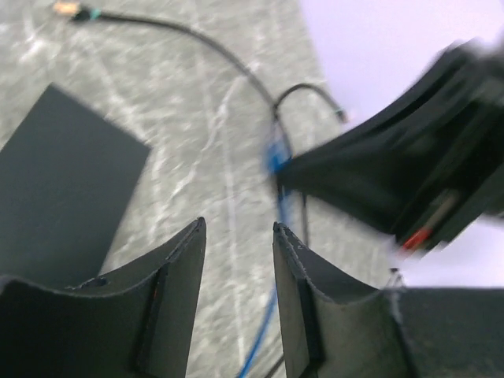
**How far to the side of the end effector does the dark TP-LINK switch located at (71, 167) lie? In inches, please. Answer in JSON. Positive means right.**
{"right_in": -5.5}

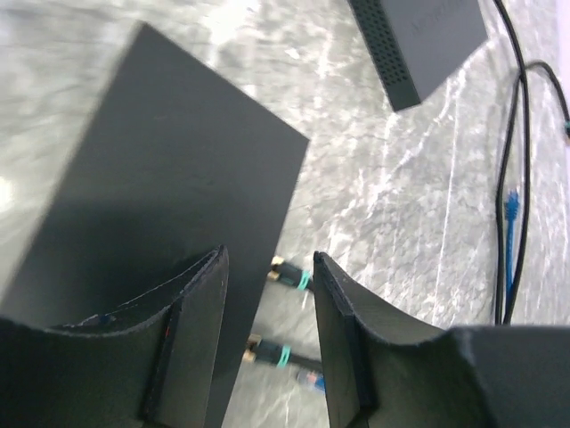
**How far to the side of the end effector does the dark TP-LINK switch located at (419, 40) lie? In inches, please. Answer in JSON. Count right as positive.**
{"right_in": 4.3}

